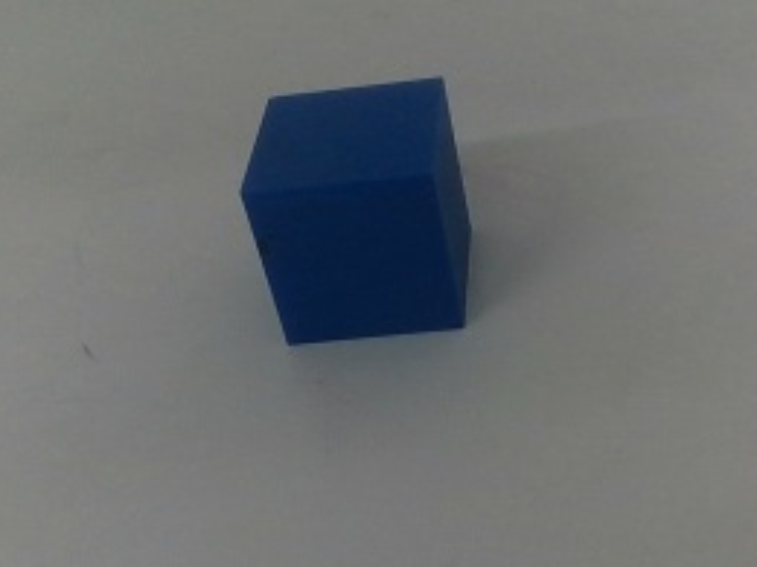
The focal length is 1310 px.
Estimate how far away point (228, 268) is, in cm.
40.5
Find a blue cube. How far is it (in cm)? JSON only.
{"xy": [353, 190], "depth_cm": 33.2}
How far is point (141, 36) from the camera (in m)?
0.560
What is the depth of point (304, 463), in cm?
32.8
